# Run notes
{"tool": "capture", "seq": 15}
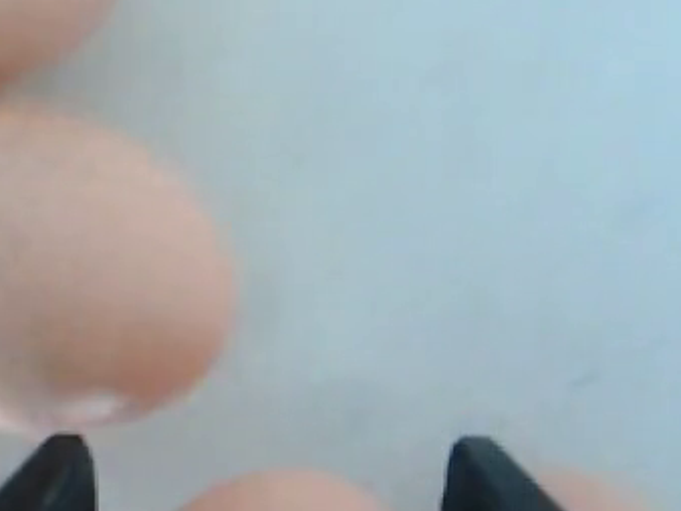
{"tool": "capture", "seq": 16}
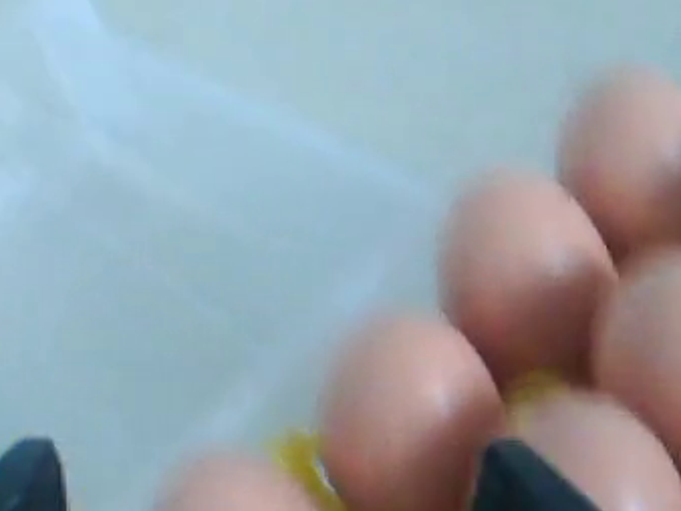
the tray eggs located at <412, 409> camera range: 0.221 metres
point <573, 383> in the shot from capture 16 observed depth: 0.247 metres
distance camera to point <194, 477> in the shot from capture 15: 0.172 metres
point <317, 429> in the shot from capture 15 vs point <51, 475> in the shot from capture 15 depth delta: 0.075 metres
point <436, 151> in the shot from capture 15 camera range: 0.183 metres
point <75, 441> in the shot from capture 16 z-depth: 0.336 metres
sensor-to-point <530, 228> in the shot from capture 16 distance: 0.244 metres
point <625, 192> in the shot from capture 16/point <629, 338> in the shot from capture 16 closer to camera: point <629, 338> in the shot from capture 16
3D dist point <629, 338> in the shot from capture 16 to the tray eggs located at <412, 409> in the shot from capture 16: 0.048 metres
